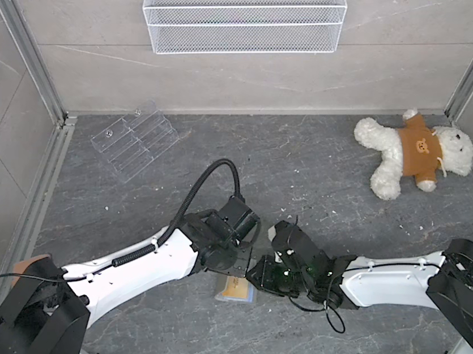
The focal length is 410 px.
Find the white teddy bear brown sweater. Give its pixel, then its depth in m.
(417, 150), 1.043 m
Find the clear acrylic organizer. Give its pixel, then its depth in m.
(130, 145), 1.102 m
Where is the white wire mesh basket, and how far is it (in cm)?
(176, 22), 89.8 cm
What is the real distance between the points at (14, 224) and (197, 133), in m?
0.528
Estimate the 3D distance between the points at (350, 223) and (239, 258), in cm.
36.0
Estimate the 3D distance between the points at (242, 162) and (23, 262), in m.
0.580
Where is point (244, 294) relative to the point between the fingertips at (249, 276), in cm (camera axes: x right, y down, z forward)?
-1.0, 3.2, -2.1
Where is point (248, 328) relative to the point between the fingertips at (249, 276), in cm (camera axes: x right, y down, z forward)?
-0.4, 9.1, -4.8
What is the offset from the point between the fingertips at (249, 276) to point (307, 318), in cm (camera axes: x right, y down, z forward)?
12.0, 7.7, -3.5
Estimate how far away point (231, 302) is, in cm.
87.6
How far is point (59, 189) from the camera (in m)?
1.065
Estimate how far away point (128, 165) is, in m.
1.095
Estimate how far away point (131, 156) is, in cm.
109.9
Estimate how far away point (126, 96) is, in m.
1.216
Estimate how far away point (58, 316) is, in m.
0.426
